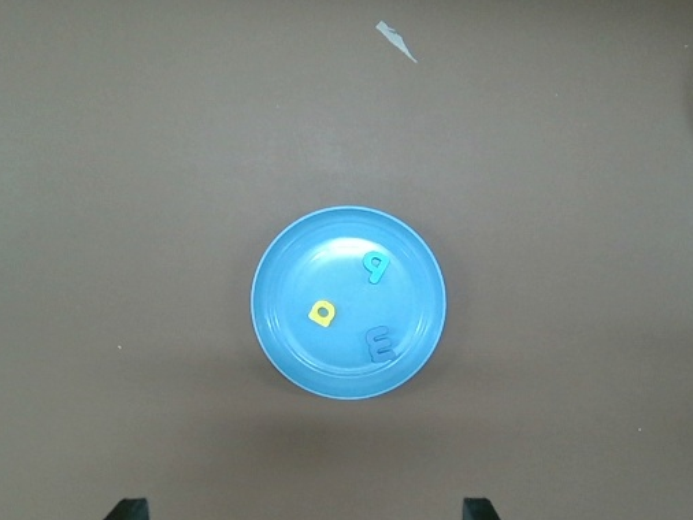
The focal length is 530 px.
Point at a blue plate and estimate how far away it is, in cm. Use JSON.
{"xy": [347, 286], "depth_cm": 55.9}
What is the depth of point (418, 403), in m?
0.578
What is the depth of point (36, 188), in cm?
55.4
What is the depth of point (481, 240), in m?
0.559
